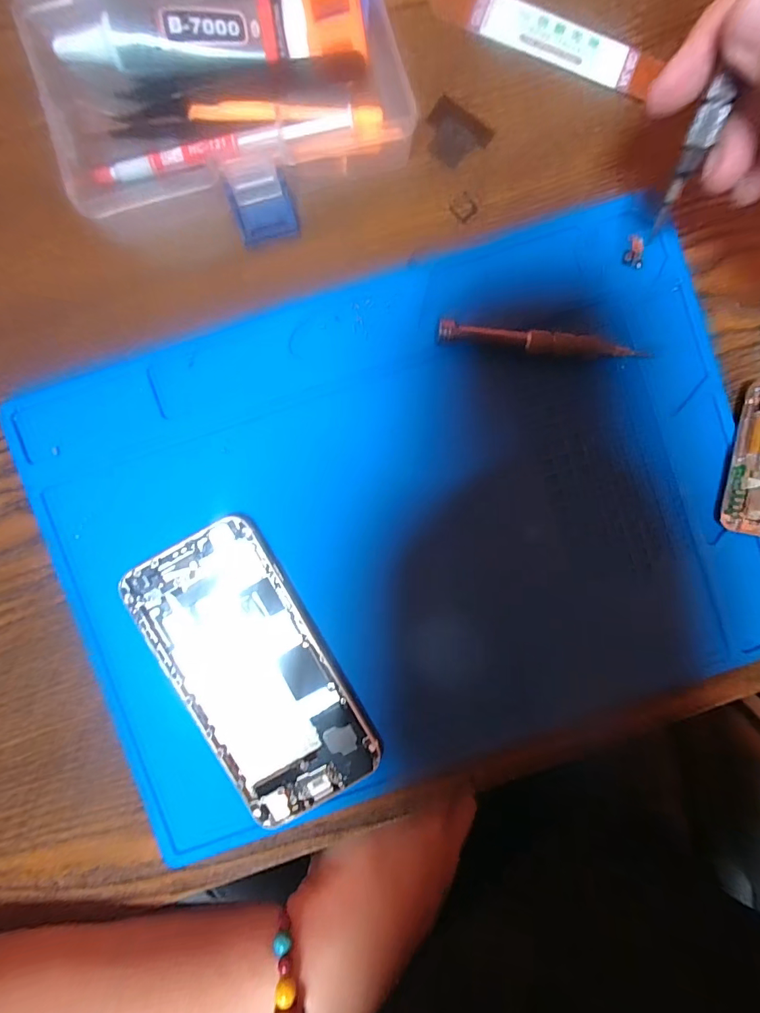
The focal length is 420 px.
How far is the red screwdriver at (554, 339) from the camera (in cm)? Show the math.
Edges: (437, 333), (646, 354)
Real span parallel to the image plane: about 9.6 cm
Span in pixels = sqrt((646 - 437)^2 + (354 - 333)^2) = 210 px
Depth = focal length * real span / span in pixels = 420 * 9.6 / 210 = 19.2 cm
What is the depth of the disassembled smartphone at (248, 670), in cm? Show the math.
Edges: (177, 544), (327, 800)
Real span parallel to the image plane: about 13.7 cm
Span in pixels = sqrt((327 - 177)^2 + (800 - 544)^2) = 297 px
Depth = focal length * real span / span in pixels = 420 * 13.7 / 297 = 19.4 cm
